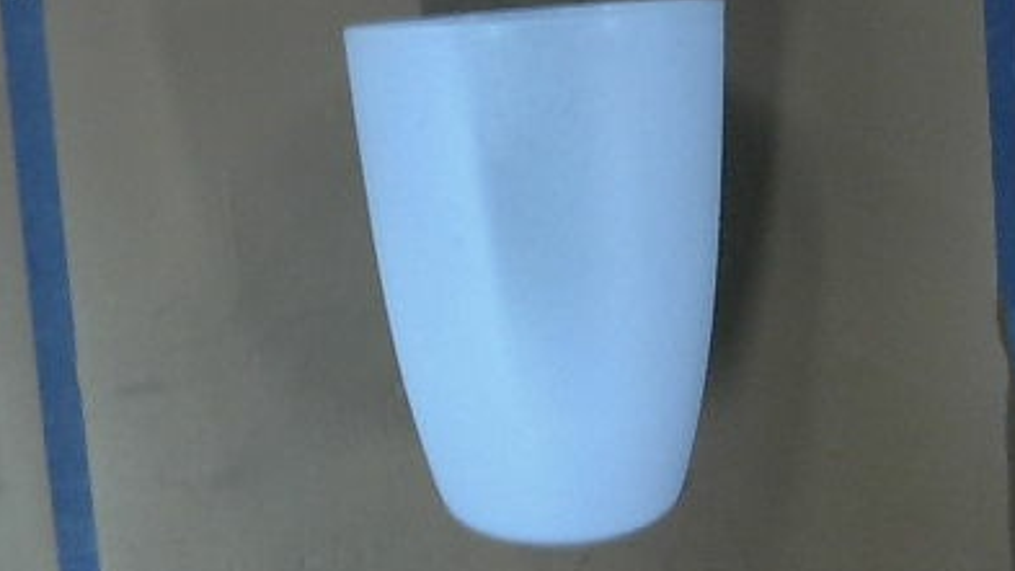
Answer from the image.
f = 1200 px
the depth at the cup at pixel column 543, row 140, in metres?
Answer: 0.225 metres
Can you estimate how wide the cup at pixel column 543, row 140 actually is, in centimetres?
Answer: 6.7 centimetres
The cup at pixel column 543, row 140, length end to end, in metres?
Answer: 0.107 metres
